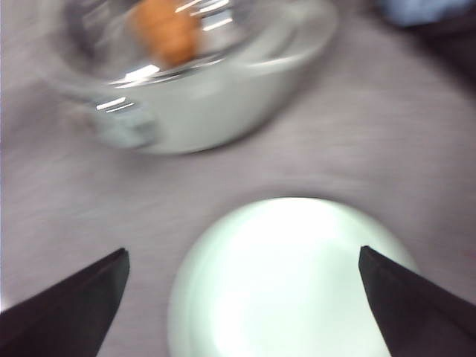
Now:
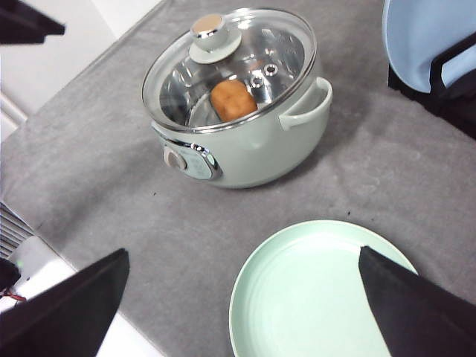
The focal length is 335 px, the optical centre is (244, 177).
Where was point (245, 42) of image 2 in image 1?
out of view
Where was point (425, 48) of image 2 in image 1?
out of view
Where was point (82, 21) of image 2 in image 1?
out of view
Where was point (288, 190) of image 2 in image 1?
[239, 154]
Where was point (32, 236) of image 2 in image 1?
out of view
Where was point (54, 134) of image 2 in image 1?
out of view
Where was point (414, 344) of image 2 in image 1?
on the gripper
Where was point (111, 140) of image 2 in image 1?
out of view
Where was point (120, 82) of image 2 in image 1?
out of view
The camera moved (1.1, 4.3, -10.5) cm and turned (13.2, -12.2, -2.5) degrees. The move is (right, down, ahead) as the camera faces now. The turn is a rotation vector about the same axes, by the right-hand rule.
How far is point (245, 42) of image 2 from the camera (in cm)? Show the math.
In image 1: out of view, so can't triangulate
Depth ~ 51.2 cm
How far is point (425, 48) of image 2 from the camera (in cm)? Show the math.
In image 1: out of view, so can't triangulate
Depth ~ 45.2 cm
